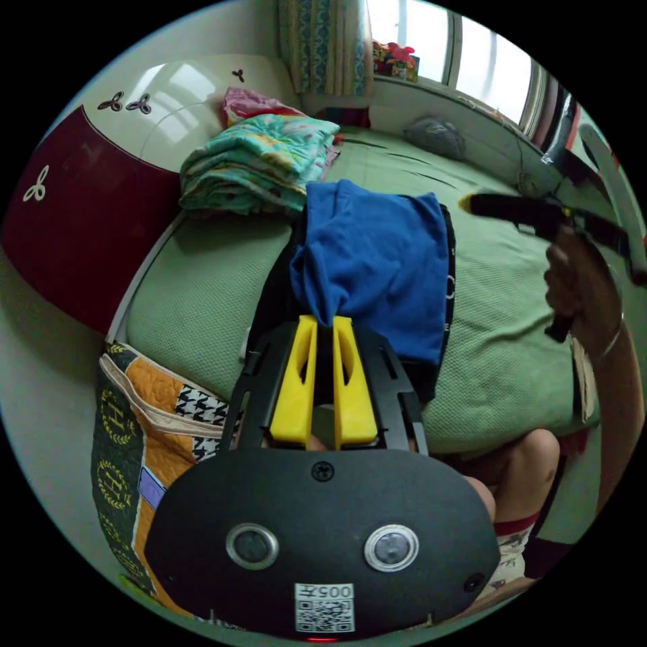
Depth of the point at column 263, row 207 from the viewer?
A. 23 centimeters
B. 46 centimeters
B.
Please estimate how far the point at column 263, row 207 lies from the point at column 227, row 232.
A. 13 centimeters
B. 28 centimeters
A.
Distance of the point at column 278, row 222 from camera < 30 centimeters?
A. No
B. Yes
A.
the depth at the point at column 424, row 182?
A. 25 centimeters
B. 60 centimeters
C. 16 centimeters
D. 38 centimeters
B.
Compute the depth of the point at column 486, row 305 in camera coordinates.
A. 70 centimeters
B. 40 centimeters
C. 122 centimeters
B.
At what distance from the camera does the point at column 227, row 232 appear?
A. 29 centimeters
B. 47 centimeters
B.
